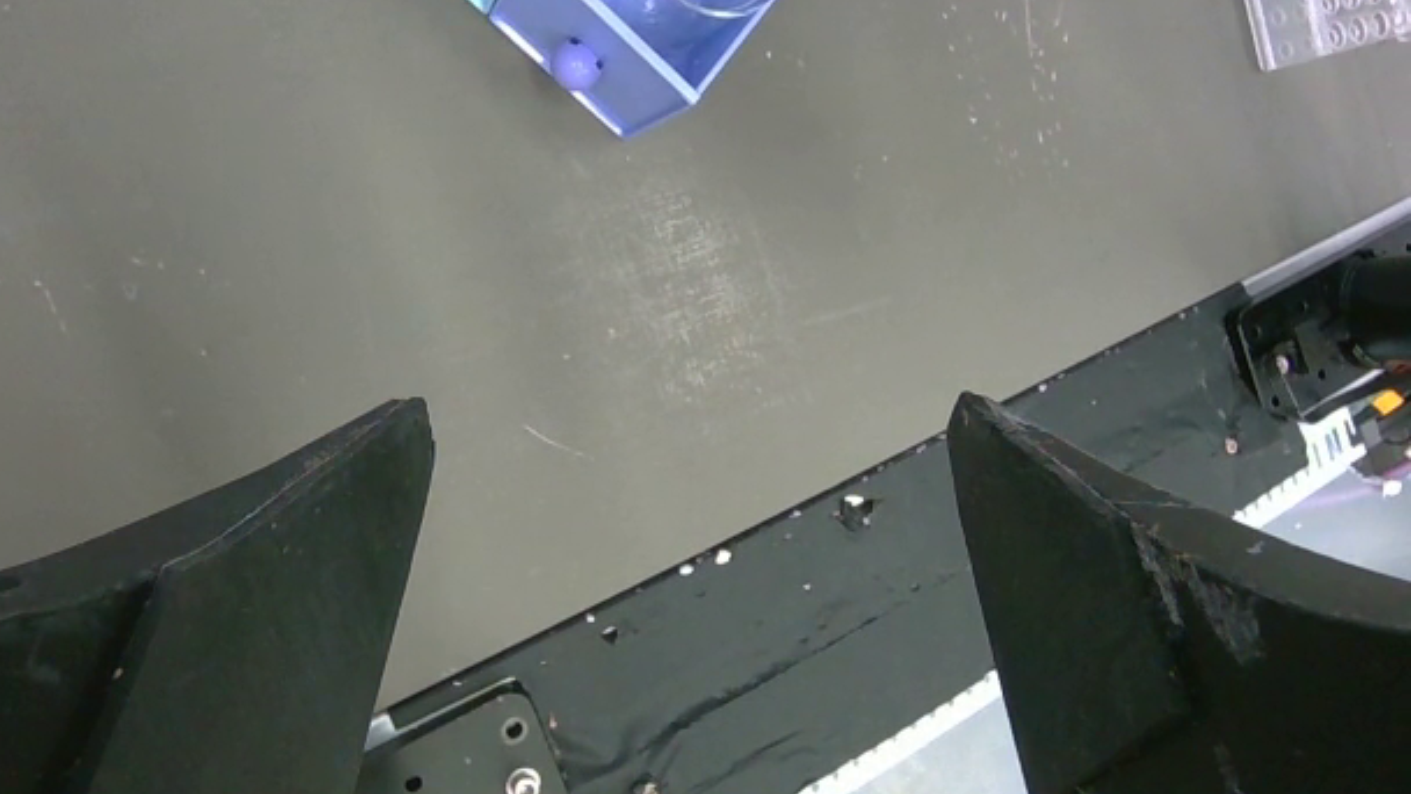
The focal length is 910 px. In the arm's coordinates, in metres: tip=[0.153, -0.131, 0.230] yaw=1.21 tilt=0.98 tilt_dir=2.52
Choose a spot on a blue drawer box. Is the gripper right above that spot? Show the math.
Blue drawer box: pixel (546, 8)
Where the gripper would land: (492, 389)
Gap right in the image ~ 0.010 m
Gap up in the image ~ 0.134 m
Image right, in the arm's axes = (cos(yaw), sin(yaw)) = (cos(1.21), sin(1.21)) = (0.353, 0.936)
Image up, in the arm's axes = (-sin(yaw), cos(yaw)) = (-0.936, 0.353)
Move = gap right * image right + gap up * image up = 0.010 * (0.353, 0.936) + 0.134 * (-0.936, 0.353) = (-0.122, 0.057) m
New position = tip + move = (0.153, -0.131) + (-0.122, 0.057) = (0.031, -0.074) m
Distance to move = sqrt((-0.122)**2 + 0.057**2) = 0.135 m
Lined up (within 0.02 m)? 0.135 >= 0.02, so no
